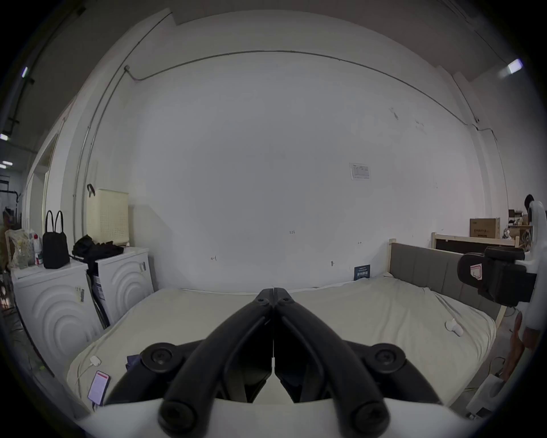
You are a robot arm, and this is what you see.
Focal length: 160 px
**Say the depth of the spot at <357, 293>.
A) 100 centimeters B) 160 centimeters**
A

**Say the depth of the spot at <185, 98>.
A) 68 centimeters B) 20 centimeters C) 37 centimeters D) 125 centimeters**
D

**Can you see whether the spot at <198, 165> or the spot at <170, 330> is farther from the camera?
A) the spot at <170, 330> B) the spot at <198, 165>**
B

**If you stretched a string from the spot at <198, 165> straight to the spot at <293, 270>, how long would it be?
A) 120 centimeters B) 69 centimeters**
A

